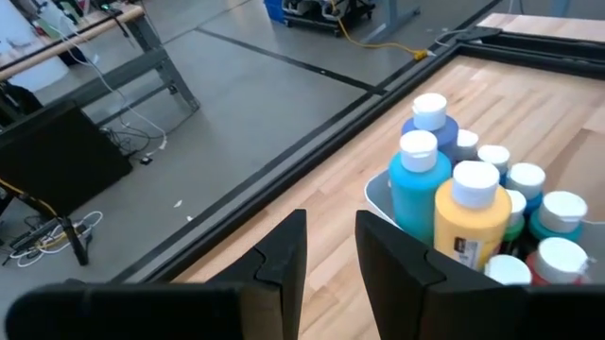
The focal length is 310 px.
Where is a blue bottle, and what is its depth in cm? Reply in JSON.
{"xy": [431, 119], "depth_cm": 26.2}
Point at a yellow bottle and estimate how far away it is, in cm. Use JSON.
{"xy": [474, 206], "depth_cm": 20.6}
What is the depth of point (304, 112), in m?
2.155
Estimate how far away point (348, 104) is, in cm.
208.9
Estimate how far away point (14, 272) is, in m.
1.789
